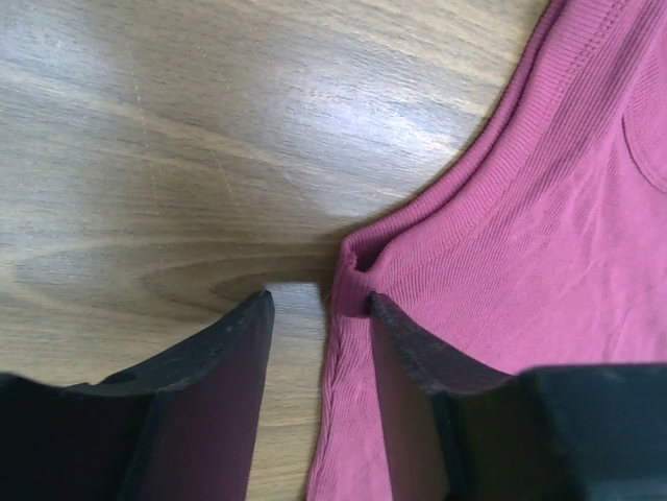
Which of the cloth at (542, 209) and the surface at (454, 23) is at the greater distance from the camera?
The cloth at (542, 209) is further.
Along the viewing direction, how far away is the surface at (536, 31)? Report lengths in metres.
Maybe 0.145 m.
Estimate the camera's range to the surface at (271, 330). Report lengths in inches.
I'd say 6.1 in.
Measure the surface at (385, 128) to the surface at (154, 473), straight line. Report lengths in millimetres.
Close to 120 mm.
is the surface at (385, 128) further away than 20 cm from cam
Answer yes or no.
No.
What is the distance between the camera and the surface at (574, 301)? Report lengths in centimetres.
I'd estimate 21.8 cm.
